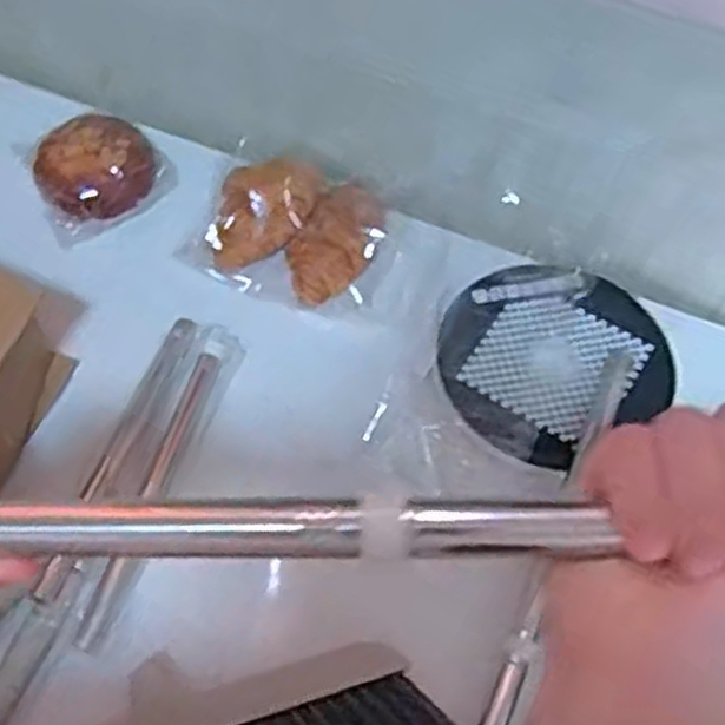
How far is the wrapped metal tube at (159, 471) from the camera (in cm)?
69.2
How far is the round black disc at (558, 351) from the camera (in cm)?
74.1
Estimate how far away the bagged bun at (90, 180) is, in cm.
81.5
